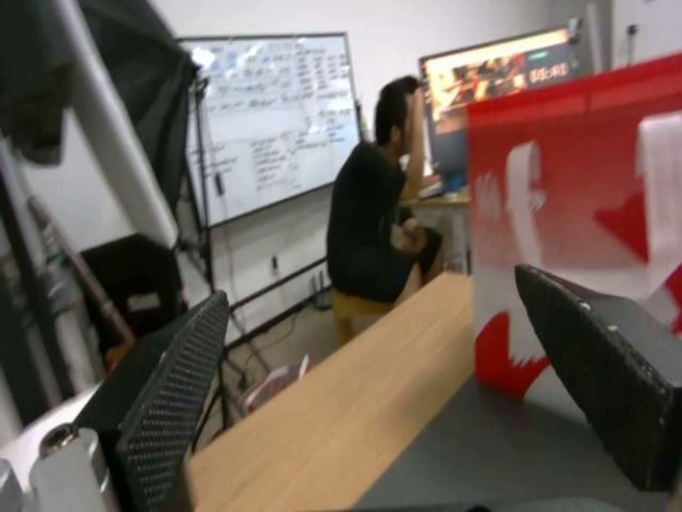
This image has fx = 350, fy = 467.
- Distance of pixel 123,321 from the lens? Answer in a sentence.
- The depth is 2.16 m.
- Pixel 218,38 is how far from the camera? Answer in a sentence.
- Pixel 218,38 sits about 2.23 m away.
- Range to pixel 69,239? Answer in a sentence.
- I'd estimate 2.06 m.
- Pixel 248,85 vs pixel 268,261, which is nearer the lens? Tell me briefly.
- pixel 248,85
